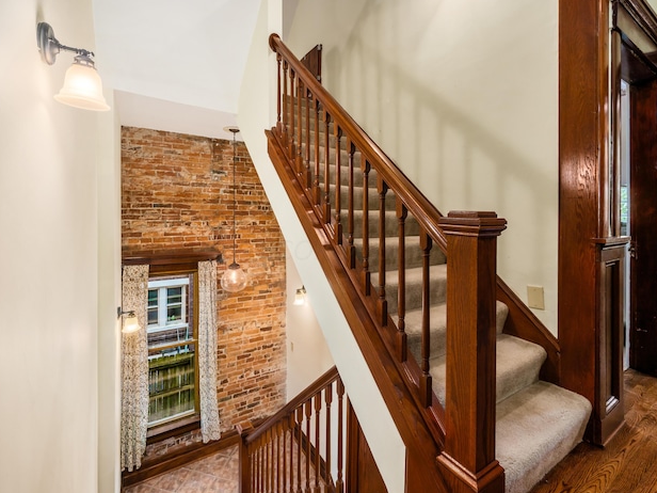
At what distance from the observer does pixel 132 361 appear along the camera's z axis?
12.6ft

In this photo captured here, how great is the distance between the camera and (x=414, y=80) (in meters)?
2.66

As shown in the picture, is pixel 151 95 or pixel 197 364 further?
pixel 197 364

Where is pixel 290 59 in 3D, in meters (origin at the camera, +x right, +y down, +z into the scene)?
(-0.24, -1.16, 2.07)

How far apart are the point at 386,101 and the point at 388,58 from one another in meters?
0.36

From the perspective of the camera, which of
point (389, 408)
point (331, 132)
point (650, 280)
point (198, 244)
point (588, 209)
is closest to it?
point (389, 408)

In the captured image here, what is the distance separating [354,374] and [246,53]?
8.36 ft

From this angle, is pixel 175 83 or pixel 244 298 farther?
pixel 244 298

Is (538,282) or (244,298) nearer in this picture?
(538,282)

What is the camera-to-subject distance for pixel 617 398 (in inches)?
65.1

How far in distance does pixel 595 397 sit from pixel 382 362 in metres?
1.07

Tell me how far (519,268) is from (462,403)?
119cm

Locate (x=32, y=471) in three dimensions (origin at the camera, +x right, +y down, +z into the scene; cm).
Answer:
(-79, 60, 87)

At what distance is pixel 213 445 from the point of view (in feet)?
14.2

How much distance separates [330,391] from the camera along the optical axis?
2271 millimetres

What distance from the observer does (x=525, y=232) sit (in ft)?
6.28

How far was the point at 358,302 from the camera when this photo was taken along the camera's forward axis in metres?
1.54

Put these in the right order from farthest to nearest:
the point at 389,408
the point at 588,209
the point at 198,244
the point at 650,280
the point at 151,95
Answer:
1. the point at 198,244
2. the point at 151,95
3. the point at 650,280
4. the point at 588,209
5. the point at 389,408

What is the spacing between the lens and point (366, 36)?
3.22m

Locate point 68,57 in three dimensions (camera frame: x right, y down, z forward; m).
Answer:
(-1.13, -0.82, 1.43)

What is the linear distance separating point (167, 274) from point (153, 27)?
2663 mm

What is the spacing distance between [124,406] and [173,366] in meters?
0.82

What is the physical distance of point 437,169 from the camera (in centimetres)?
247
